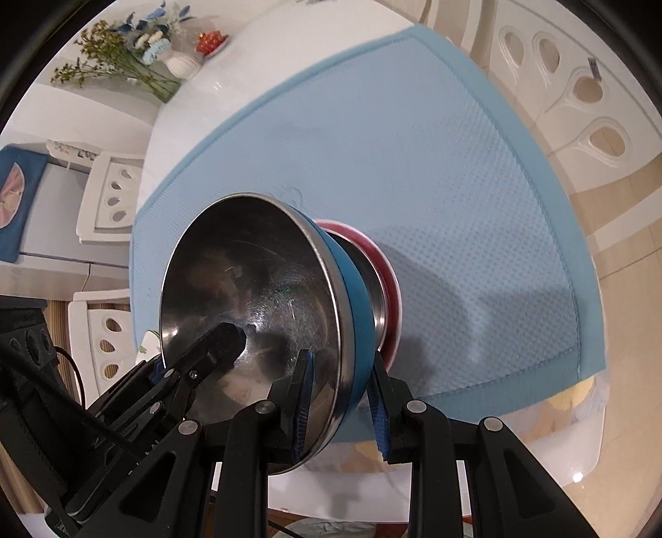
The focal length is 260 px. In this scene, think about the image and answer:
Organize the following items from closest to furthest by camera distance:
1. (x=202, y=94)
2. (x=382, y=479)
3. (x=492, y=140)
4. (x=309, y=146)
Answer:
1. (x=492, y=140)
2. (x=382, y=479)
3. (x=309, y=146)
4. (x=202, y=94)

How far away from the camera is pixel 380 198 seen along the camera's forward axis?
0.21 meters

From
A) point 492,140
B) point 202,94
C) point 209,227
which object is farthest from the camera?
point 202,94

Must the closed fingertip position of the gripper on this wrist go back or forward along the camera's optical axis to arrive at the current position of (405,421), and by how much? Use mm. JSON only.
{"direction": "back", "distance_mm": 60}

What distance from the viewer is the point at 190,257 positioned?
0.11 metres

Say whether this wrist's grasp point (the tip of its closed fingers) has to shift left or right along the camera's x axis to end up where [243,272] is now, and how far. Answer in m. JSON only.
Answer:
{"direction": "left", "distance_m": 0.048}

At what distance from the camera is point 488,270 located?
165 millimetres

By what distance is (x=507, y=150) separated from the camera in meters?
0.16

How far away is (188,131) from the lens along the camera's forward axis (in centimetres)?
40.8

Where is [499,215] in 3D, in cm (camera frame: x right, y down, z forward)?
(13.1, -6.1, 16.2)

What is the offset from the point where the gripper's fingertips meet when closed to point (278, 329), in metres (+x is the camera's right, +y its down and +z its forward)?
(-0.032, -0.016, 0.008)

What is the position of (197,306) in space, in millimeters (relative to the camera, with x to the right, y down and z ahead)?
(-76, 7, 127)

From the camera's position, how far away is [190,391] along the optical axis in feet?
0.33

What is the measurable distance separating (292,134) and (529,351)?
32.5 centimetres

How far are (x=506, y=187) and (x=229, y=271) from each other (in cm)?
21.2

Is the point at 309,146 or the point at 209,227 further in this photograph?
the point at 309,146

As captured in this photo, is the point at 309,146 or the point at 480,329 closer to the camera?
the point at 480,329

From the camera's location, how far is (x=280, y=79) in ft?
0.92

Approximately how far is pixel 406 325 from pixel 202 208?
31.6 centimetres

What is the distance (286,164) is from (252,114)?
0.472 ft

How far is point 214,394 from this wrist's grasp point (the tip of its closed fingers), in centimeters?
7.6

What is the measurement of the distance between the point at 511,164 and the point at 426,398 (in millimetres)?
209

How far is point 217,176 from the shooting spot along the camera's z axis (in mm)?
312

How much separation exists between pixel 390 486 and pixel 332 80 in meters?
0.46

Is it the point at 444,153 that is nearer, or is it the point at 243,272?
the point at 243,272

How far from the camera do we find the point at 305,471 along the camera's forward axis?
223 mm

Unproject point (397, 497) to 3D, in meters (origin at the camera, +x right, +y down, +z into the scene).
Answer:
(0.063, 0.198, 0.181)
